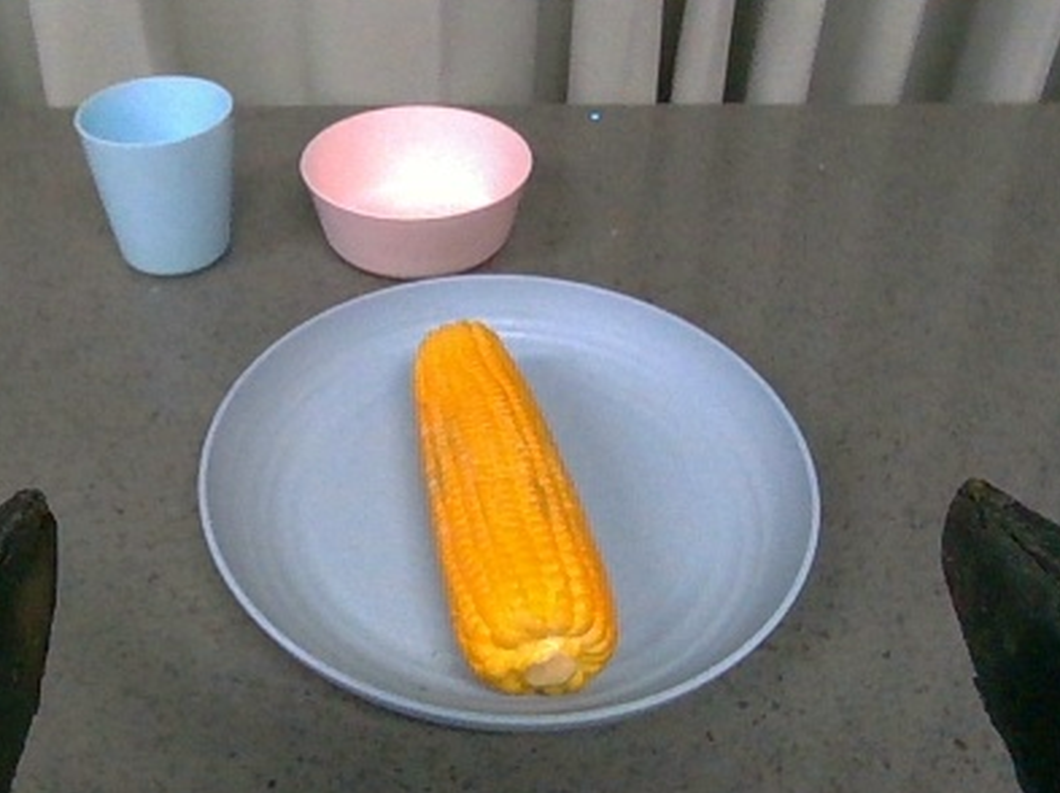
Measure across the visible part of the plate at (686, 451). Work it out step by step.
Real span ≈ 21.5 cm
Edges: (200, 503), (818, 503)
Span in the image = 818 − 200 = 618 px
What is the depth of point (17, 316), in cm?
51.8
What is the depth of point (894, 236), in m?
0.572
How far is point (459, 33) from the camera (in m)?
0.683
